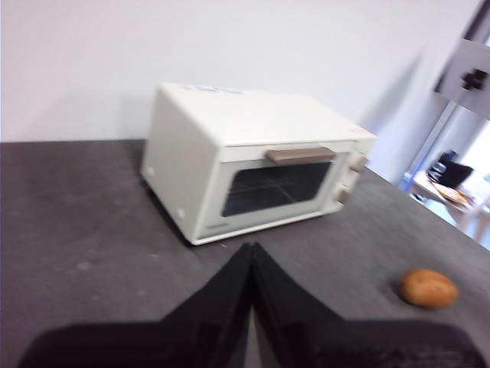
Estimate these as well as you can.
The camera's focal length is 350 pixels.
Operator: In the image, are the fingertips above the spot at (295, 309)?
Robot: yes
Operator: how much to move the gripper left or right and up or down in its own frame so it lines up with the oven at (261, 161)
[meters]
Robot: right 0.014 m / down 0.072 m
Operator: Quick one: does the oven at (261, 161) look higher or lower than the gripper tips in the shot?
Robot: higher
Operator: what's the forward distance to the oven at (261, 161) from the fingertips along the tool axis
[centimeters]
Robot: approx. 37.4 cm
